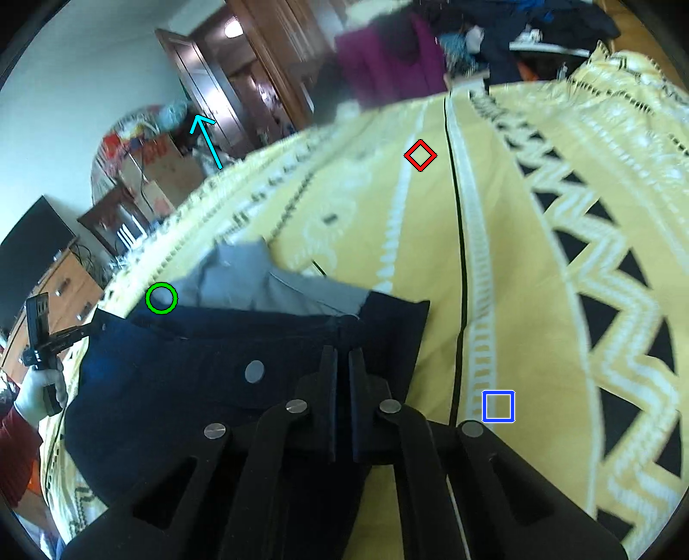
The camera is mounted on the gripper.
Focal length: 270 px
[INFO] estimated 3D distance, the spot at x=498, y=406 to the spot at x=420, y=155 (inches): 14.4
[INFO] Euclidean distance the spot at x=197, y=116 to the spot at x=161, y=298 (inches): 83.2
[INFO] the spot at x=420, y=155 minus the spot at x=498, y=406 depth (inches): 9.8
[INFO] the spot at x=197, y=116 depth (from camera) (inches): 63.7
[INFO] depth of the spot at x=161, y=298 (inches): 14.1
